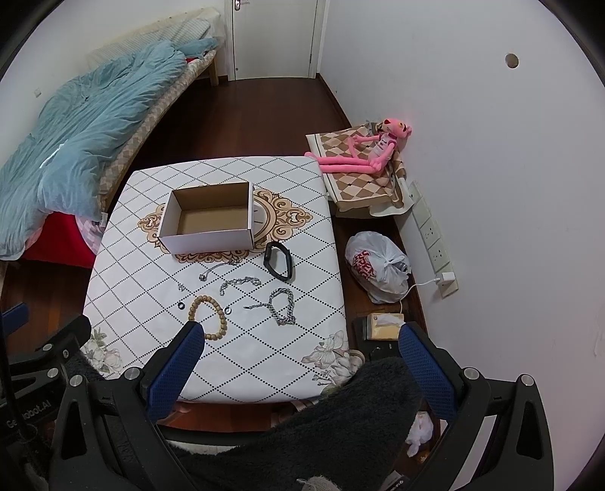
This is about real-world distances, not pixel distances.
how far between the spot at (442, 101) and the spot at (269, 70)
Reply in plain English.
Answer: The actual distance between the spot at (442, 101) and the spot at (269, 70) is close to 211.3 cm.
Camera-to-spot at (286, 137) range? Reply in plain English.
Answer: Measured from the camera, the spot at (286, 137) is 135.1 cm away.
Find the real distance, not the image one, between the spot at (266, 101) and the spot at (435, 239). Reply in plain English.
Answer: The distance separating the spot at (266, 101) and the spot at (435, 239) is roughly 170.7 cm.
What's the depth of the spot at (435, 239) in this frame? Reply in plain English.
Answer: In camera coordinates, the spot at (435, 239) has a depth of 69.5 cm.
